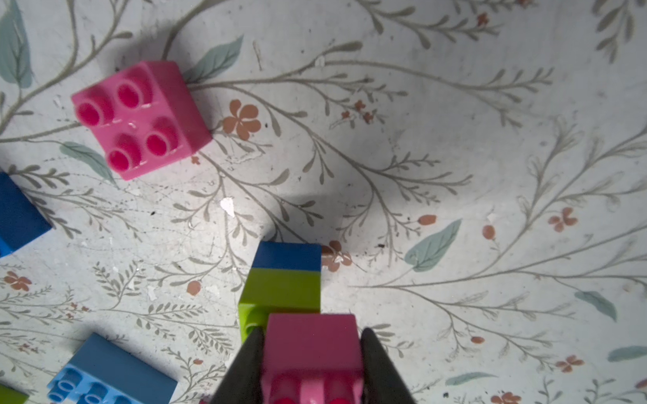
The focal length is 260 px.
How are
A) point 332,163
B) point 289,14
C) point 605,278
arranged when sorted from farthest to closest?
point 605,278 > point 332,163 > point 289,14

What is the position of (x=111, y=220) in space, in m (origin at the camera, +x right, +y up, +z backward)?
(-0.107, -0.009, -0.129)

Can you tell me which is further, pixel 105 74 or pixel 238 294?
pixel 238 294

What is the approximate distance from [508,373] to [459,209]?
0.405 ft

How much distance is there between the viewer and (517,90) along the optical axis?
103 millimetres

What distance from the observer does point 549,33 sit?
0.311ft

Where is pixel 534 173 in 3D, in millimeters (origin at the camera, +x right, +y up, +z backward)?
(93, 12, -117)

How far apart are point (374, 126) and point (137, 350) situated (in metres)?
0.197

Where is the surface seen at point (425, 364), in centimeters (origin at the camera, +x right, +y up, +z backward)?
(6.5, -9.7, -17.2)

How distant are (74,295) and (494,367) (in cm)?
25.9

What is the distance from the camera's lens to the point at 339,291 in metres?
0.147

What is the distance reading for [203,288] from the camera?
0.482 ft

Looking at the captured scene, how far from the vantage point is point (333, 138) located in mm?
111

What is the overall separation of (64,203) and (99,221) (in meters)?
0.017

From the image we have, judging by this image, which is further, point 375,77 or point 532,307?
point 532,307

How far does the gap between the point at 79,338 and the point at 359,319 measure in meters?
0.180

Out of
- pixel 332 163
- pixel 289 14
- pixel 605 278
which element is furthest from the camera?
pixel 605 278

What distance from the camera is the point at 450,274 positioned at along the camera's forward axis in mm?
141

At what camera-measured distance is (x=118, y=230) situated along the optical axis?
131mm

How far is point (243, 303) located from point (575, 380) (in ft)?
0.715

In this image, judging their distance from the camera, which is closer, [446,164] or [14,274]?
[446,164]

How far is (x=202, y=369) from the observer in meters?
0.178

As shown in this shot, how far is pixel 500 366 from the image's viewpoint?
0.172 meters
